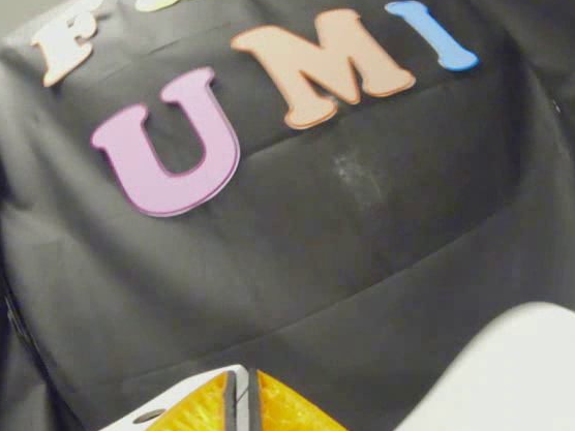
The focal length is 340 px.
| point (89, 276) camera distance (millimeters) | 572 |
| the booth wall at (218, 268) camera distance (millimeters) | 602 |
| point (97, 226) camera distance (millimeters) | 588 |
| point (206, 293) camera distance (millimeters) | 593 |
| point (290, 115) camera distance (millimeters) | 633 |
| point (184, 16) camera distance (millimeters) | 640 |
